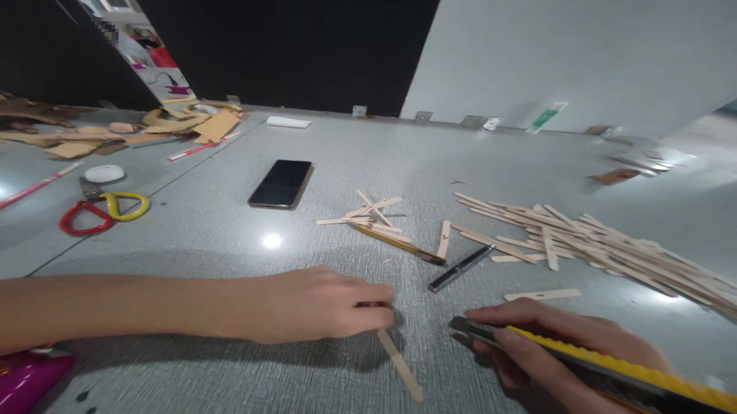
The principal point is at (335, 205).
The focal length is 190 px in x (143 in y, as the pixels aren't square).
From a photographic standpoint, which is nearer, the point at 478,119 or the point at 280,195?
the point at 280,195

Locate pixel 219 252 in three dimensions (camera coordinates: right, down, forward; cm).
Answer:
(-15.2, 8.2, 24.5)

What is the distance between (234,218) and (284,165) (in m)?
0.176

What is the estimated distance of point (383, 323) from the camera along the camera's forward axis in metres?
0.144

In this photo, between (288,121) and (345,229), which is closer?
(345,229)

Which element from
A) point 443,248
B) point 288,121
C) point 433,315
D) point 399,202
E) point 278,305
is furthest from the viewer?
point 288,121

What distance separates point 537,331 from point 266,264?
0.250 m

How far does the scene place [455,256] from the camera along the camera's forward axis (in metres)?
0.247

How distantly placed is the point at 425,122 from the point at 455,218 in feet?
1.746

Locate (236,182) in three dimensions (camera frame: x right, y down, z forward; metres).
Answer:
(-0.190, -0.058, 0.359)

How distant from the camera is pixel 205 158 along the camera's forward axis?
16.49 inches

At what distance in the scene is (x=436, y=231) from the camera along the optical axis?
0.279 metres

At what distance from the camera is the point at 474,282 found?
8.76 inches

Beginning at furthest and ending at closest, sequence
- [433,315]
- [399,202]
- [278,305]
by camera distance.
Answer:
[399,202] → [433,315] → [278,305]

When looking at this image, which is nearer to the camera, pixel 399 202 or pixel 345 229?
pixel 345 229

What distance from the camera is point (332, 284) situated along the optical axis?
15.1 cm

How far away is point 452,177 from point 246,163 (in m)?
0.437

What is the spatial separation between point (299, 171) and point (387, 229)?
22.3cm

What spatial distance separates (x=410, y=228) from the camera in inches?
11.13

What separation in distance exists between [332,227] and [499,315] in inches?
7.91

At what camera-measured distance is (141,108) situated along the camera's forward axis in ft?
1.998

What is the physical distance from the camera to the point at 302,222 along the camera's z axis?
0.285 meters

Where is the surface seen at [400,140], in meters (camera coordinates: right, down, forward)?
(0.181, -0.235, 0.512)
